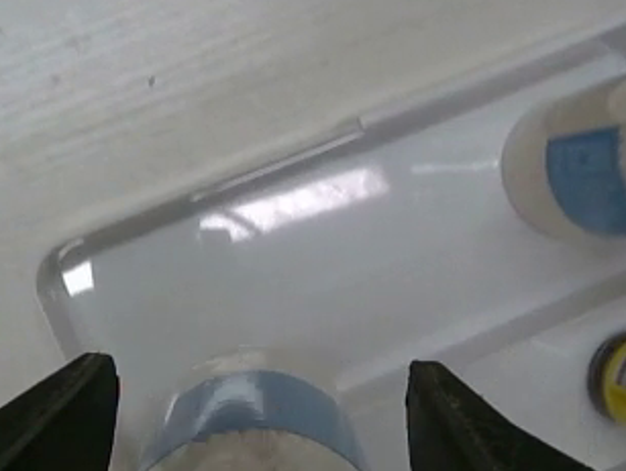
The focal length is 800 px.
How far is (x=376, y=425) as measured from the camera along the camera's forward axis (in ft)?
1.107

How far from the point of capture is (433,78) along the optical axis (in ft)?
1.129

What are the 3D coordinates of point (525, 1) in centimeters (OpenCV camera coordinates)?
(9.0, -10.0, 35.0)

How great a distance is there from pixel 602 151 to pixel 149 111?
171mm

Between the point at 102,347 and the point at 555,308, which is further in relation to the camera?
the point at 555,308

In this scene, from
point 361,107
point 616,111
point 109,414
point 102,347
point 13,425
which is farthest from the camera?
point 361,107

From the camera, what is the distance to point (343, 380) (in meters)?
0.335

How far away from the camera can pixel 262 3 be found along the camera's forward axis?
1.082ft

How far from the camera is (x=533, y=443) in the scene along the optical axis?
0.099m

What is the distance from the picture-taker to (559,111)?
0.305m

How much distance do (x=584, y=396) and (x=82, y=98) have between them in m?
0.248

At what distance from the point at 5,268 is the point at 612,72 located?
0.879 feet

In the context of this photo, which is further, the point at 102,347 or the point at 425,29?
the point at 425,29

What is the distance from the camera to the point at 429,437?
0.119 m

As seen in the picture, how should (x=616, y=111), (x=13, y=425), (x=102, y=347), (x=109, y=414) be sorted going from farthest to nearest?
(x=102, y=347) → (x=616, y=111) → (x=109, y=414) → (x=13, y=425)

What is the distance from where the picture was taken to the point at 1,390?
31.4 centimetres

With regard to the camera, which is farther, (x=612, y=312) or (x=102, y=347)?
(x=612, y=312)

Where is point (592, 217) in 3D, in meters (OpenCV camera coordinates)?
(0.098, -0.006, 0.285)

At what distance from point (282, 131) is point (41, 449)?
24.1cm

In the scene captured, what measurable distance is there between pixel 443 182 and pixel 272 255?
3.10 inches

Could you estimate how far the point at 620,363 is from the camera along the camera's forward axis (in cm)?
33.1

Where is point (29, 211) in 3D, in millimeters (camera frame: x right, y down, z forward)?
(-112, -10, 315)

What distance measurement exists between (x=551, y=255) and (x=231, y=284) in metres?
0.139
